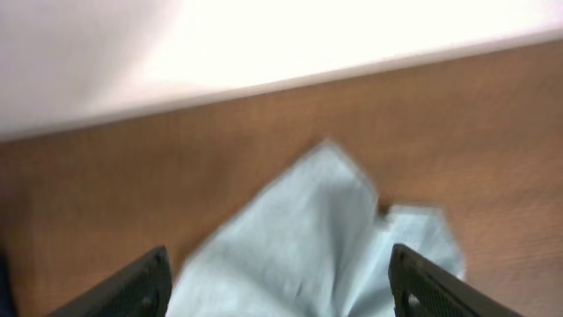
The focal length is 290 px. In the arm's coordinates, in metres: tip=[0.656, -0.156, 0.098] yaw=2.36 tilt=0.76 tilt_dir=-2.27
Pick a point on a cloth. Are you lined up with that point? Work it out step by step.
Cloth: at (292, 262)
Going straight down, the gripper lands at: (293, 253)
Error right in the image ≈ -0.001 m
Error up in the image ≈ -0.005 m
Image right, in the arm's axes = (cos(yaw), sin(yaw)) = (cos(2.36), sin(2.36)) = (-0.710, 0.704)
Image up, in the arm's axes = (-sin(yaw), cos(yaw)) = (-0.704, -0.710)
Move = error right × image right + error up × image up = -0.001 × (-0.710, 0.704) + (-0.005) × (-0.704, -0.710) = (0.004, 0.003) m
Target = tip + move = (0.656, -0.156) + (0.004, 0.003) = (0.660, -0.153) m
Distance to move = √(0.004² + 0.003²) = 0.005 m
Lined up (within 0.02 m)? 0.005 < 0.02, so yes
